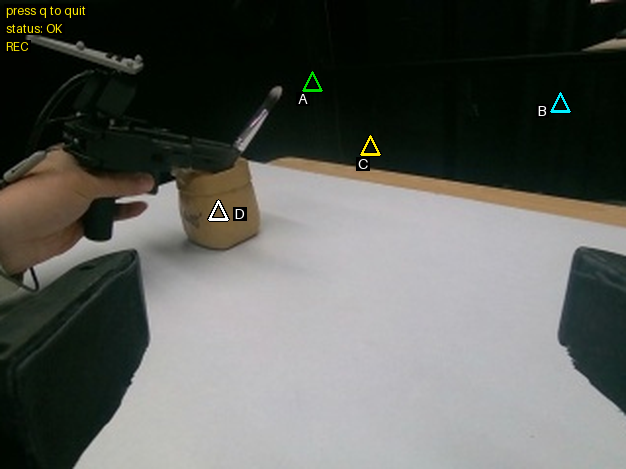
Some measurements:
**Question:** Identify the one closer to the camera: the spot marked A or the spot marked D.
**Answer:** spot marked D

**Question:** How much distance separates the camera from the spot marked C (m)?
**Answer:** 1.70

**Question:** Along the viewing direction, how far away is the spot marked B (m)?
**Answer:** 1.81

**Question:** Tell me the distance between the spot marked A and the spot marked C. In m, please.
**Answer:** 0.36

